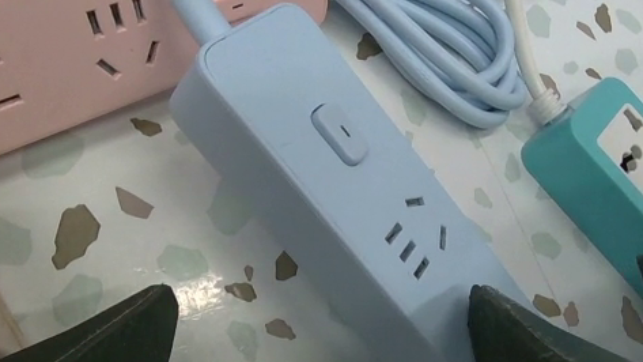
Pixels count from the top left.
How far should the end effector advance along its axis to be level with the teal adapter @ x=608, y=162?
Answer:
7.5 centimetres
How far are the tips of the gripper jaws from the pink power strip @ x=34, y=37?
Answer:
10.2 centimetres
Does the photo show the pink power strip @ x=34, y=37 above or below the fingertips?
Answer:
above
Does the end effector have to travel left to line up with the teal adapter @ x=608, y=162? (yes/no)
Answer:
no
